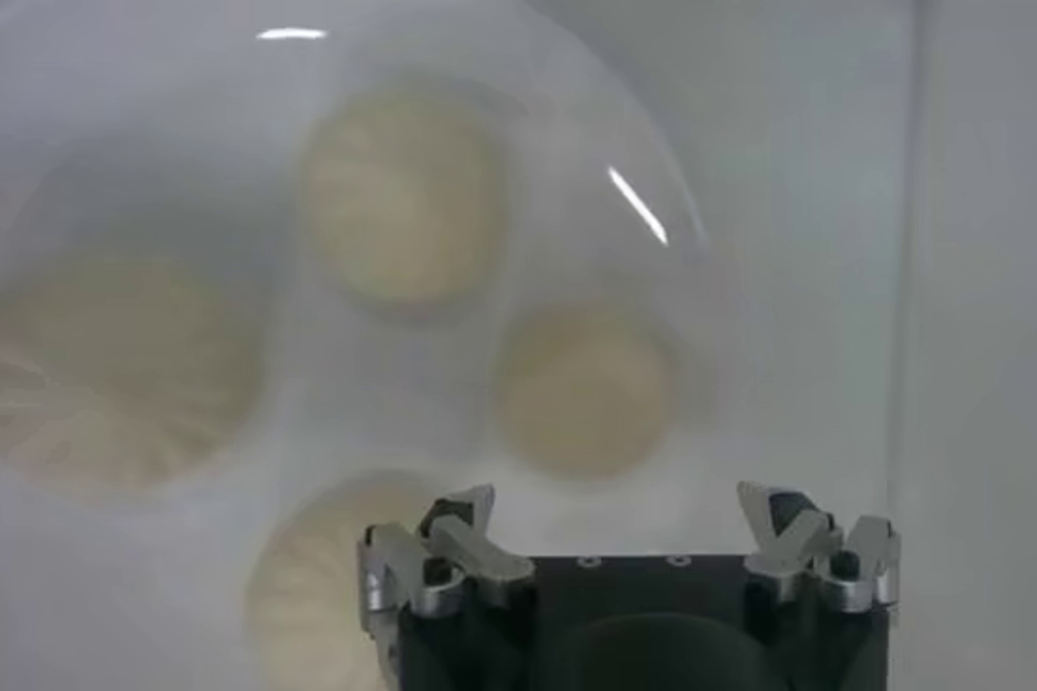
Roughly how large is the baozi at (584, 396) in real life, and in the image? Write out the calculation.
Physical span ≈ 8.1 cm
Edges: (584, 307), (584, 477)
Span in the image = 477 − 307 = 170 px
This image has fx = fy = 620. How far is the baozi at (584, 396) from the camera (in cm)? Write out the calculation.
Distance = focal length × physical span / span in the image = 620 × 8.1 / 170 = 29.5 cm
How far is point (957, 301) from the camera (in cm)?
37.0
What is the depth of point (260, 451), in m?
0.237
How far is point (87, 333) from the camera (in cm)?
21.1
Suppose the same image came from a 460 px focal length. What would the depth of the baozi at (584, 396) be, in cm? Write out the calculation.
Distance = focal length × physical span / span in the image = 460 × 8.1 / 170 = 21.9 cm
